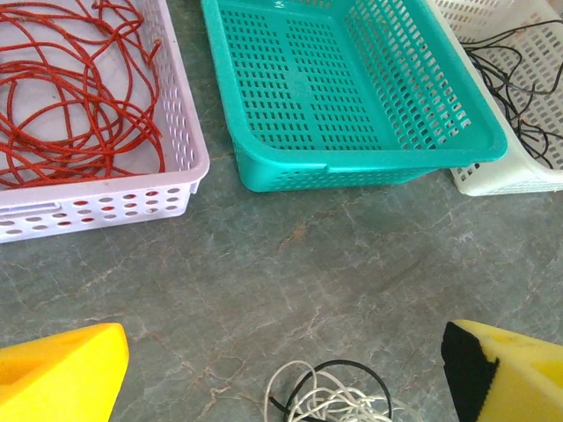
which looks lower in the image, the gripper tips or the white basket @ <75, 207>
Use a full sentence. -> In the image, the gripper tips appear lower than the white basket @ <75, 207>.
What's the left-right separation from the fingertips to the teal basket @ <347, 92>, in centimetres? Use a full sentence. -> The arm's lateral step to align the jaws with the teal basket @ <347, 92> is 8.1 cm to the right.
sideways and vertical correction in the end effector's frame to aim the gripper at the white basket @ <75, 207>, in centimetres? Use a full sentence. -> Aligning the claw with the white basket @ <75, 207> in the gripper's frame takes 13.5 cm to the left and 2.3 cm down.
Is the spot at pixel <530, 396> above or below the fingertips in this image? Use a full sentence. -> The spot at pixel <530, 396> appears below the fingertips in the image.
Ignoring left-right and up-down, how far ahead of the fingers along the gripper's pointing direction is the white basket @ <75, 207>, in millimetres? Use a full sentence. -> Along the tool axis, the white basket @ <75, 207> sits beyond the tool tip by 132 mm.
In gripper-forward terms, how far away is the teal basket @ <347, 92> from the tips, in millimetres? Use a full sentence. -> Only counting the approach direction, the teal basket @ <347, 92> is forward of the fingertip plane by 390 mm.
